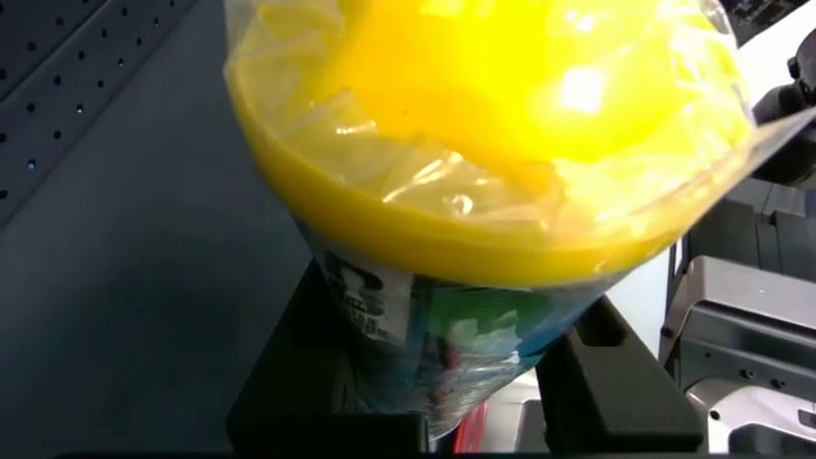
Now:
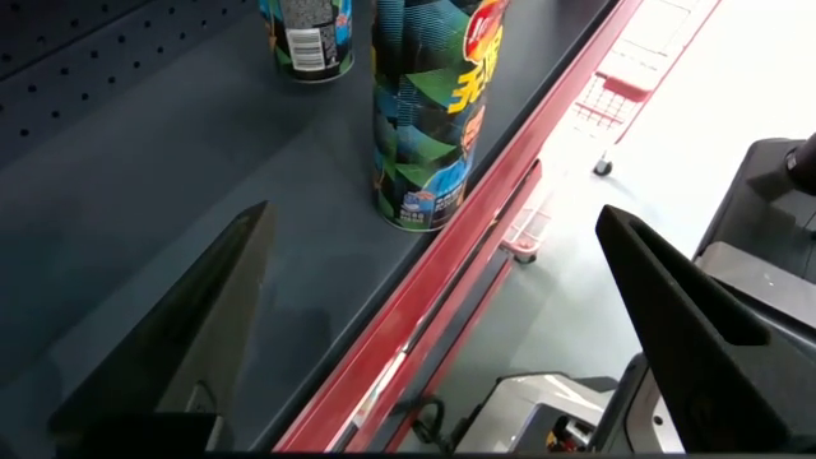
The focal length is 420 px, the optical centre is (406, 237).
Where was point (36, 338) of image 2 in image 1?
out of view
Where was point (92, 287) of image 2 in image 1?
out of view
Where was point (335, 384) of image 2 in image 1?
out of view
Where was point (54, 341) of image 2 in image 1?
out of view
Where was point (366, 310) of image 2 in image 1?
out of view
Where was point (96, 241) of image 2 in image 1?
out of view
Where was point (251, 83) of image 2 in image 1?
[116, 274]
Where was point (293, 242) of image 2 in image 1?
out of view
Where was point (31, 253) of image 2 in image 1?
out of view
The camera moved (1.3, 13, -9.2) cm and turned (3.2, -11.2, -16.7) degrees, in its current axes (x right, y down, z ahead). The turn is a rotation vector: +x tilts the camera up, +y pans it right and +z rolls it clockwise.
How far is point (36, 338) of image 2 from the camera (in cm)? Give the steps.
Match in image 1: out of view, so can't triangulate
Estimated depth ≈ 25.3 cm
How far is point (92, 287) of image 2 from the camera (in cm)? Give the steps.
Match in image 1: out of view, so can't triangulate
Estimated depth ≈ 27.1 cm
